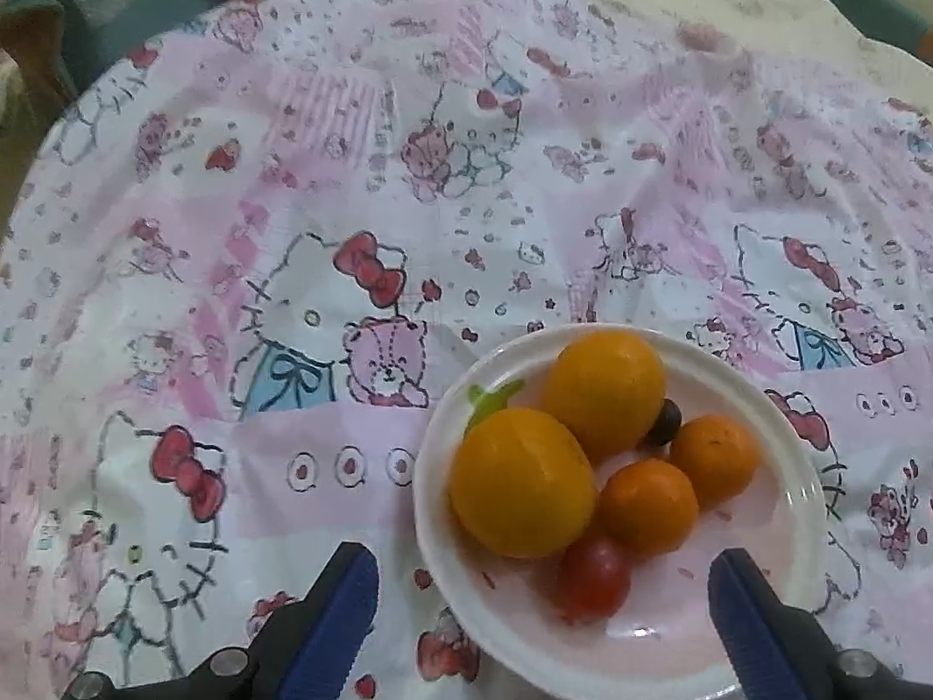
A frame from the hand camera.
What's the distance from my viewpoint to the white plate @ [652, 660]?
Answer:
The camera is 21.2 centimeters from the white plate @ [652, 660].
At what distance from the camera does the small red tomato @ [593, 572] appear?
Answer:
21.5 centimeters from the camera.
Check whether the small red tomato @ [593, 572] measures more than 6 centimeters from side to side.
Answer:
No.
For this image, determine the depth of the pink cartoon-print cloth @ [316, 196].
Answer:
It's roughly 32.8 centimeters from the lens.
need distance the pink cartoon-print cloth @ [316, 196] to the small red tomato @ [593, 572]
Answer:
That's roughly 30.0 centimeters.
